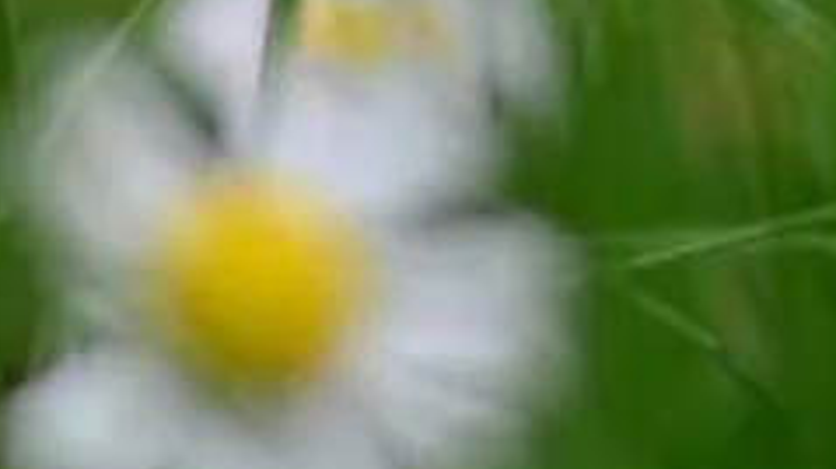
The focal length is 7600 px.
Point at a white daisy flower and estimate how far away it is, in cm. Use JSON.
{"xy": [271, 344], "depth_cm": 29.5}
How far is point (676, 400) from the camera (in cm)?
37.0
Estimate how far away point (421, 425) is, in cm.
29.3
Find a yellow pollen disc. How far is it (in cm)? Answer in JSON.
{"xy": [257, 281], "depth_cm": 29.6}
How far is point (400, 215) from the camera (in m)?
0.30
